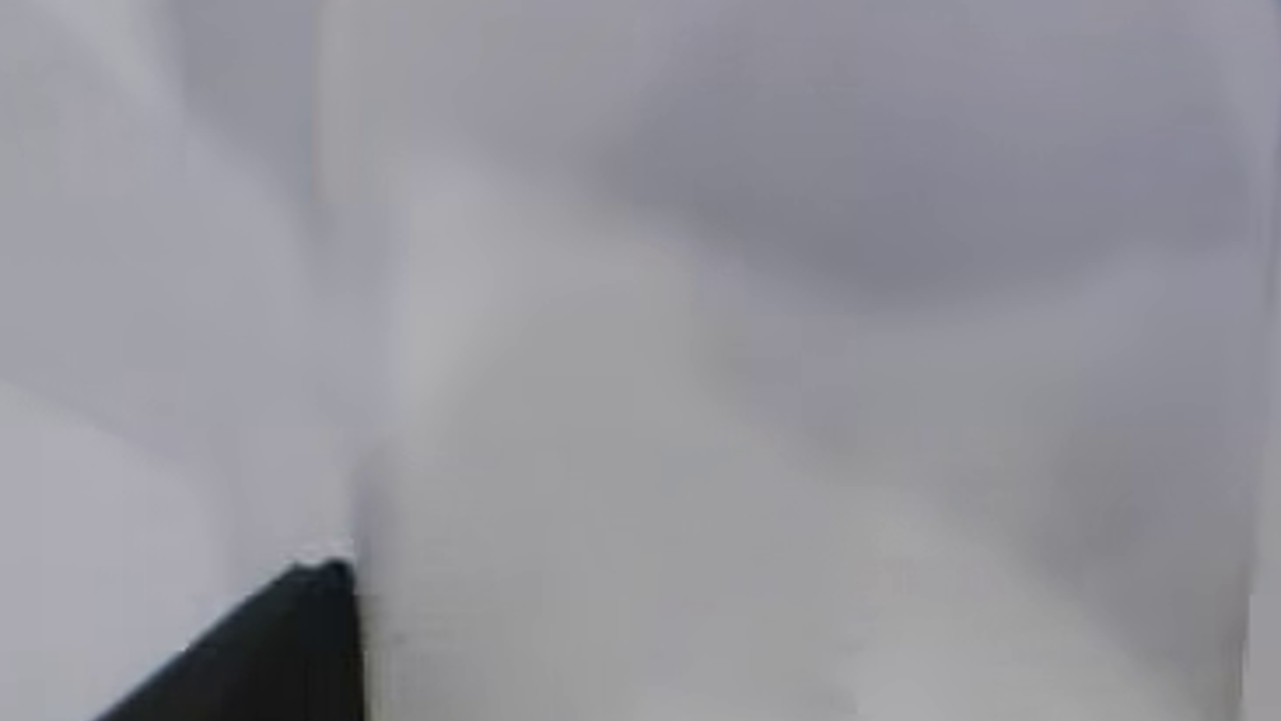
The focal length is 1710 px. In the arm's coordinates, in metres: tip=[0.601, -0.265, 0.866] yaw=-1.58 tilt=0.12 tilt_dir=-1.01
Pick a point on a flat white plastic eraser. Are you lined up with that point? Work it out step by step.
Flat white plastic eraser: pixel (806, 547)
Going straight down, the gripper lands at: (849, 667)
Gap right in the picture ~ -0.003 m
Gap up in the picture ~ 0.011 m
Picture right, in the arm's axes = (cos(yaw), sin(yaw)) = (cos(-1.58), sin(-1.58)) = (-0.009, -1.000)
Picture up, in the arm's axes = (-sin(yaw), cos(yaw)) = (1.000, -0.009)
Move = gap right * picture right + gap up * picture up = -0.003 * (-0.009, -1.000) + 0.011 * (1.000, -0.009) = (0.011, 0.003) m
Target = tip + move = (0.601, -0.265) + (0.011, 0.003) = (0.612, -0.262) m
Length of the move = sqrt(0.011**2 + 0.003**2) = 0.011 m
Lined up (within 0.02 m)? 0.011 < 0.02, so yes
